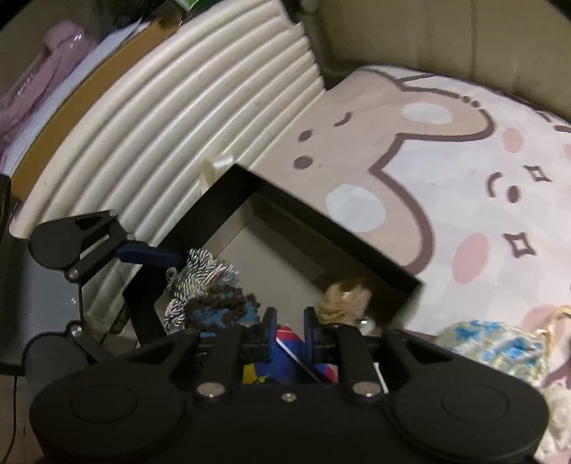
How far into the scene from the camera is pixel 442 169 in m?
0.231

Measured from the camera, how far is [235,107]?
275mm

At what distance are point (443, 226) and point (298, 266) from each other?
5.41 inches

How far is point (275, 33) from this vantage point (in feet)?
0.832

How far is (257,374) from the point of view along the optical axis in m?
0.177

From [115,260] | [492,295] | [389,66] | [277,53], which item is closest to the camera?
[492,295]

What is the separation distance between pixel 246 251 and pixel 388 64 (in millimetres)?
378

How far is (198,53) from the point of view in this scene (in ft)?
0.676

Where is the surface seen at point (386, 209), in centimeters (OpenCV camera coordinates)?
(8.8, -3.5, 23.5)

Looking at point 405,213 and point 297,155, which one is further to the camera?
point 297,155

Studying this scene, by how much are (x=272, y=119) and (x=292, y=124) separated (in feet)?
0.126

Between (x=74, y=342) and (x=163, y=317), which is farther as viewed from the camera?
(x=163, y=317)

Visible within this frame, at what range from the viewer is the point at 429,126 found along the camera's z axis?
10.22 inches

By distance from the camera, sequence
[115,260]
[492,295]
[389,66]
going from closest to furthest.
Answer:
[492,295], [115,260], [389,66]

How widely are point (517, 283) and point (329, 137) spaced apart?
265 mm

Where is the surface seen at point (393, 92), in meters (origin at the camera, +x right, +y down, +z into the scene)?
(0.143, -0.216, 0.305)

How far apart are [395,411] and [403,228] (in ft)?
0.649

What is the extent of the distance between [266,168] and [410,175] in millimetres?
177

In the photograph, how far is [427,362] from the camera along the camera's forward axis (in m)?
0.068

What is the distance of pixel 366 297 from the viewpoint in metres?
0.163

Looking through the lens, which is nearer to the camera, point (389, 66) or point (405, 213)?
point (405, 213)

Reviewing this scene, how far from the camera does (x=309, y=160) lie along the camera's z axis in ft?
0.992

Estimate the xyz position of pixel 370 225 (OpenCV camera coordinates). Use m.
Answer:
(0.072, -0.019, 0.234)
